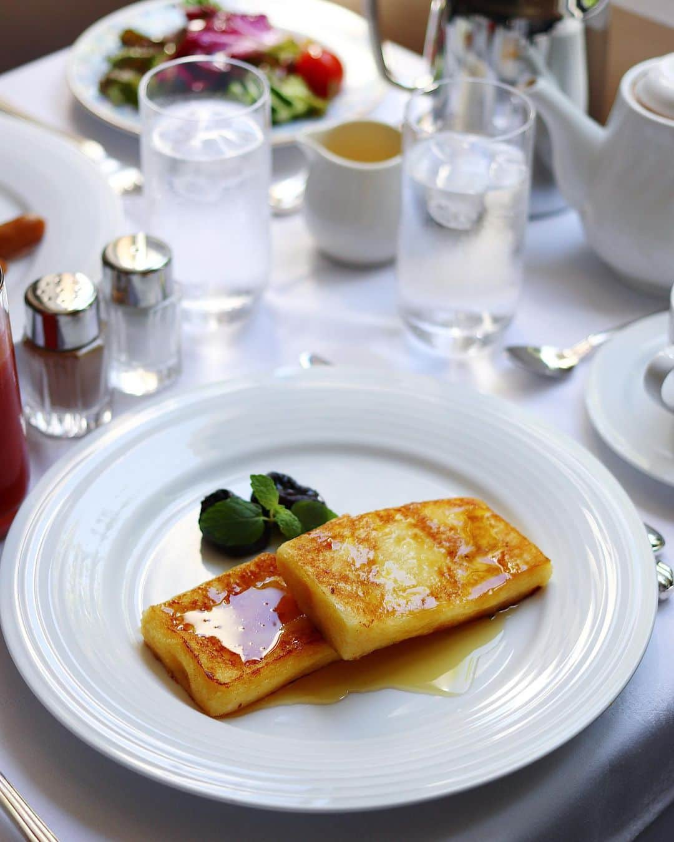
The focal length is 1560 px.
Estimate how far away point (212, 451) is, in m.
0.697
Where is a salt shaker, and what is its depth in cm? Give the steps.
Position in the image: (64, 356)
Edge pixels: (60, 274), (69, 437)
Size in the image = √((69 - 60)² + (437 - 274)²) = 163 px
True size ≈ 7.3 cm
Distance from the camera = focal length × true size / size in the image = 1560 × 7.3 / 163 = 69.9 cm
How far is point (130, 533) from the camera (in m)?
0.659
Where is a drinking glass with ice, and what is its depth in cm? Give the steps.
Position in the image: (463, 211)
Edge pixels: (453, 353), (473, 80)
Size in the image = √((473 - 453)² + (353 - 80)²) = 274 px
True size ≈ 13.2 cm
Distance from the camera = focal length × true size / size in the image = 1560 × 13.2 / 274 = 75.2 cm
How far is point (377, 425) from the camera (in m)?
0.711
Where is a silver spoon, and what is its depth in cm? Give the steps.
Position in the image: (560, 355)
Edge pixels: (515, 363), (654, 313)
Size in the image = √((654 - 515)² + (363 - 313)²) = 148 px
True size ≈ 7.3 cm
Distance from the camera = focal length × true size / size in the image = 1560 × 7.3 / 148 = 76.9 cm
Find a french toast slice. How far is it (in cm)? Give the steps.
Position in the image: (408, 571)
Edge pixels: (289, 586), (542, 553)
Size in the image = √((542 - 289)² + (586 - 553)²) = 255 px
True size ≈ 10.1 cm
Distance from the camera = focal length × true size / size in the image = 1560 × 10.1 / 255 = 61.8 cm
